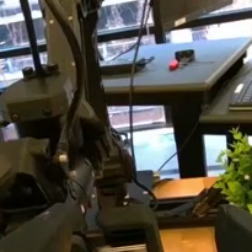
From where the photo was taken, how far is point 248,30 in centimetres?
332.4

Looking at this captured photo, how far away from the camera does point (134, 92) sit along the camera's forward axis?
41.09 inches

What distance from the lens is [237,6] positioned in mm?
3285

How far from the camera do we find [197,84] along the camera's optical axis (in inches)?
38.92

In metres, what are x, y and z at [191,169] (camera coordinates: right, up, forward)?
(0.172, -0.116, 1.071)

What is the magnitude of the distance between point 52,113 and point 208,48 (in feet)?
3.813

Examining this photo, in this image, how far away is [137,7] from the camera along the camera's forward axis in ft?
10.426

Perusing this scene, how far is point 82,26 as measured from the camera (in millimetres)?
481

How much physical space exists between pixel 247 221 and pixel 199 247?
570 millimetres

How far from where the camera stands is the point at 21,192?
25.6 centimetres

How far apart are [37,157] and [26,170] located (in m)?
0.014

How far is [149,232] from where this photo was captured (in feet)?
0.870

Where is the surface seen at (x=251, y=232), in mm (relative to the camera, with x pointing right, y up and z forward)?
(27, -23, 85)

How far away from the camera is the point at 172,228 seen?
681 mm

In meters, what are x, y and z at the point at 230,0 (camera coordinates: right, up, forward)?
(0.366, 0.440, 1.451)
